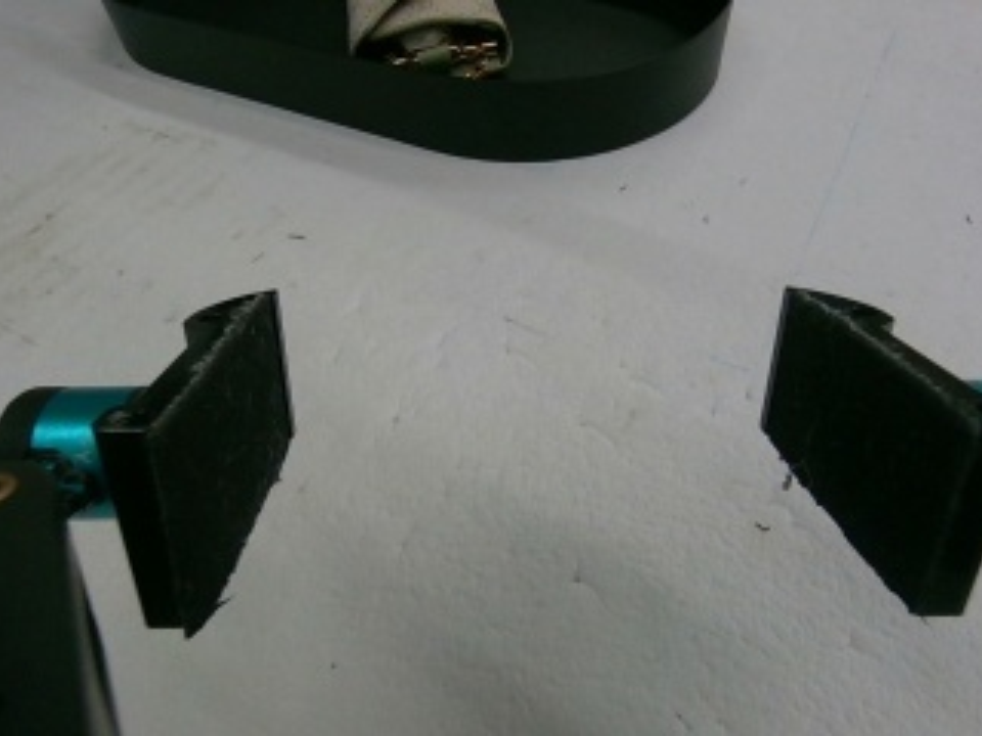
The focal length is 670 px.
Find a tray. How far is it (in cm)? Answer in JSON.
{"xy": [609, 78], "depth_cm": 21.2}
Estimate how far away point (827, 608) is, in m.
0.131
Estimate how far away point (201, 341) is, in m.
0.089
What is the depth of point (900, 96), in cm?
24.5
